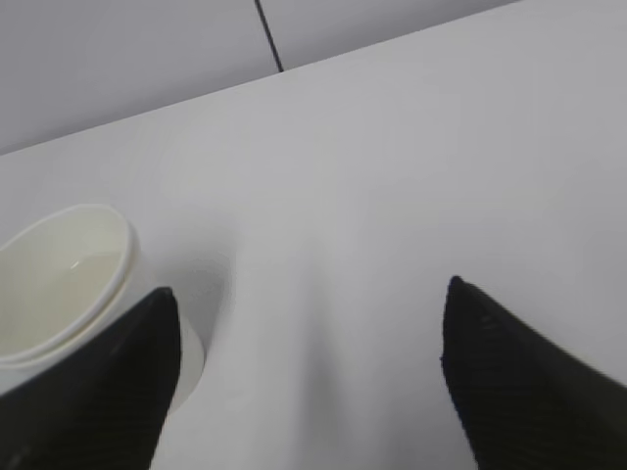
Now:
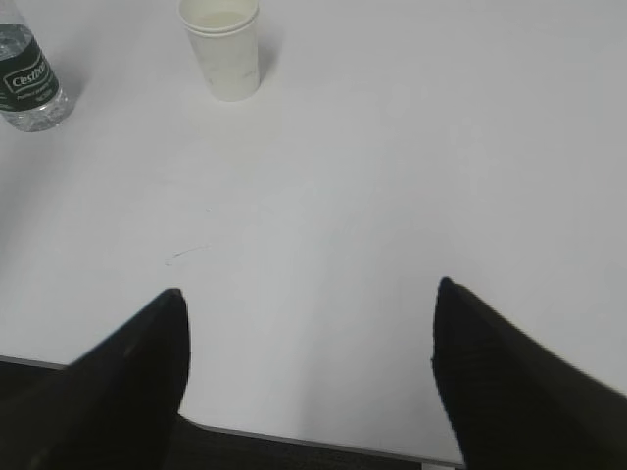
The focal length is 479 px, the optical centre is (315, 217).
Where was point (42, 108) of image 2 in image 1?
out of view
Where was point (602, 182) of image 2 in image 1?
out of view
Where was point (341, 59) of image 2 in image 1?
[342, 244]
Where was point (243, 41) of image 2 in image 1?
hidden
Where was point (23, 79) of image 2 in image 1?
out of view
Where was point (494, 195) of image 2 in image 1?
out of view
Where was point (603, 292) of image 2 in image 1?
out of view
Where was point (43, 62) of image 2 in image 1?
out of view
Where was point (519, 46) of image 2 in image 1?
out of view
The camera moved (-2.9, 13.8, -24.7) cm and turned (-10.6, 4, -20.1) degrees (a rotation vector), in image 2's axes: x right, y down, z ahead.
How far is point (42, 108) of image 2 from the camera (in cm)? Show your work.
Match in image 1: out of view, so can't triangulate
Depth by eye ~ 44.0 cm
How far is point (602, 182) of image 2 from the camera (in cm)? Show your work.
Match in image 1: out of view, so can't triangulate
Depth by eye ~ 42.1 cm
